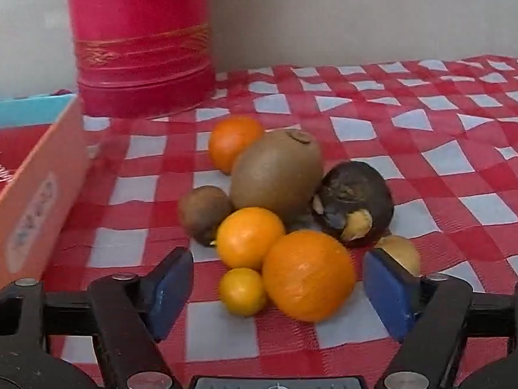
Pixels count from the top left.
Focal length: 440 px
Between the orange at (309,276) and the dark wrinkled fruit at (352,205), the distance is 63mm.
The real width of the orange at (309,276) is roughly 37mm.
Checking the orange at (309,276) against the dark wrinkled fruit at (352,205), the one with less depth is the orange.
